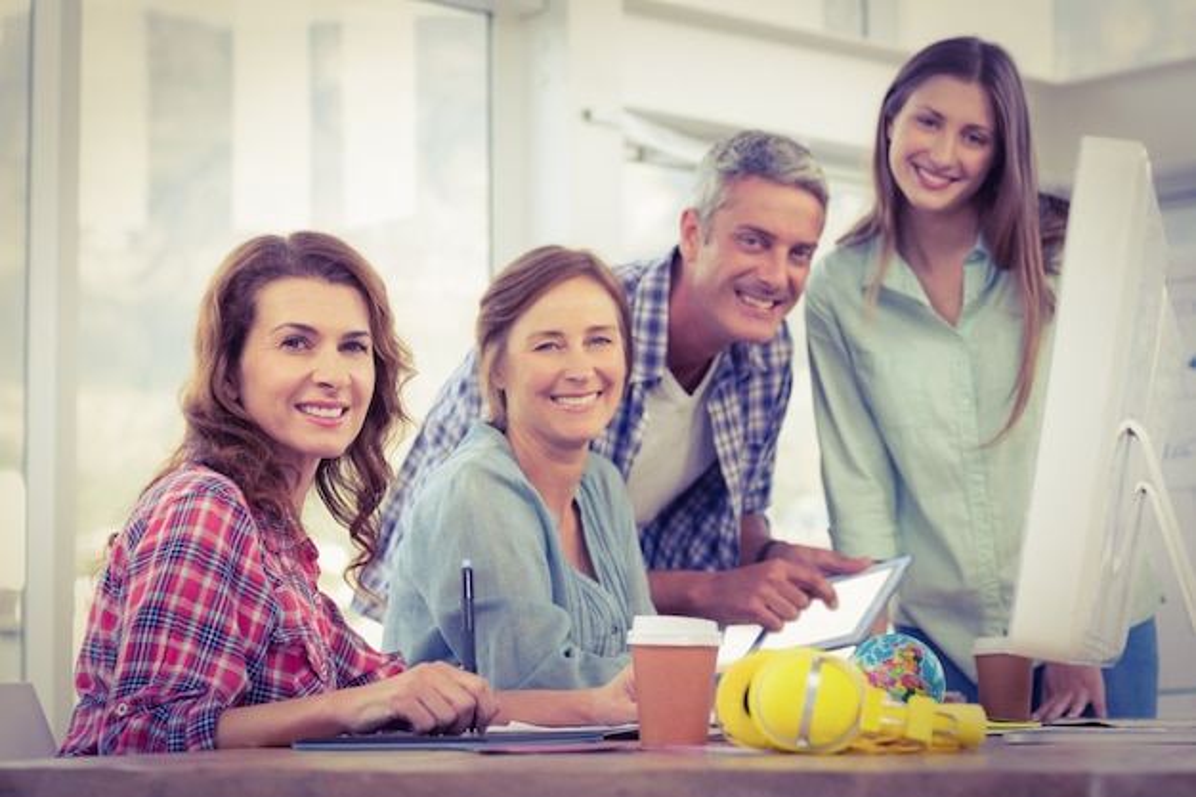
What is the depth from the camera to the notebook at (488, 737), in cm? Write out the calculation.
Edges: (294, 748), (637, 731)
Physical span across the line of sight ≈ 27.0 cm
Apparent span = √((637 − 294)² + (748 − 731)²) = 343 px
Focal length ≈ 2560 px
Distance = focal length × physical span ÷ apparent span = 2560 × 27.0 ÷ 343 = 201.5 cm
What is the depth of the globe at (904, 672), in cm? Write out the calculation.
Edges: (861, 643), (943, 699)
Physical span across the line of sight ≈ 9.3 cm
Apparent span = √((943 − 861)² + (699 − 643)²) = 99 px
Distance = focal length × physical span ÷ apparent span = 2560 × 9.3 ÷ 99 = 240.5 cm
